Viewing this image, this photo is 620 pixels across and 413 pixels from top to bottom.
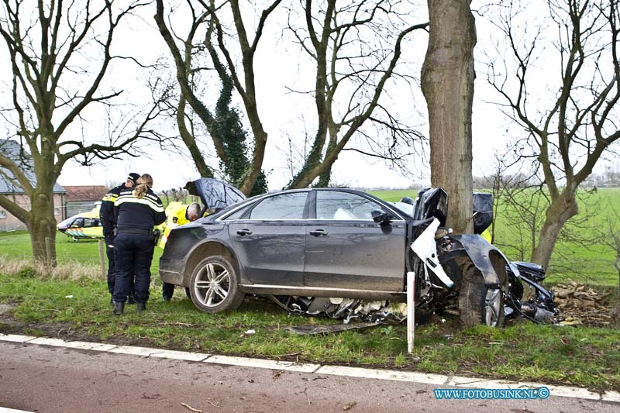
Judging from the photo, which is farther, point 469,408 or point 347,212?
point 347,212

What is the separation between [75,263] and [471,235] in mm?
10835

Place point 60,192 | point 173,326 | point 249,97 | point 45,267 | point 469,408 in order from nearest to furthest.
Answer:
point 469,408 → point 173,326 → point 45,267 → point 249,97 → point 60,192

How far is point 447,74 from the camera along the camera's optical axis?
8.31 meters

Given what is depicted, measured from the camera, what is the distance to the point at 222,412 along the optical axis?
416 centimetres

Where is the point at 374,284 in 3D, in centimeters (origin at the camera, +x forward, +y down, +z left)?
(661, 92, -76)

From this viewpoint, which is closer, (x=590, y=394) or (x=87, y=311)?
(x=590, y=394)

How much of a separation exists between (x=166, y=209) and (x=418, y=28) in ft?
36.8

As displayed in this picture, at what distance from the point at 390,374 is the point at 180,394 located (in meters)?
1.80

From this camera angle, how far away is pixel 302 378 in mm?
4898

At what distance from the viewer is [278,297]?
760 centimetres

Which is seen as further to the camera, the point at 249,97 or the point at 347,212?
the point at 249,97

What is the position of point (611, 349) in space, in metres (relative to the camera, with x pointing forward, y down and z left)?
(5.56, 1.42, -3.00)

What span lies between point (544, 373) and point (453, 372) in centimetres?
75

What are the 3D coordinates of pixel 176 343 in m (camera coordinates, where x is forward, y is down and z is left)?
(6.03, 1.48, 1.44)

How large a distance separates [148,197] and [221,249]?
4.05 feet

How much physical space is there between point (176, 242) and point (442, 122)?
4.29m

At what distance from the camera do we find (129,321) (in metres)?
7.04

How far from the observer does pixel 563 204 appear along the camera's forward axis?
18.0m

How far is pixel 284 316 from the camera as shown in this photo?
737 cm

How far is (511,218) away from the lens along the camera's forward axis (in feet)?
65.9

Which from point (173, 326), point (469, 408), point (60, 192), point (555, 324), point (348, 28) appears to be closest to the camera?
point (469, 408)

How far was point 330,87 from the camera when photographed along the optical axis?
69.3 feet
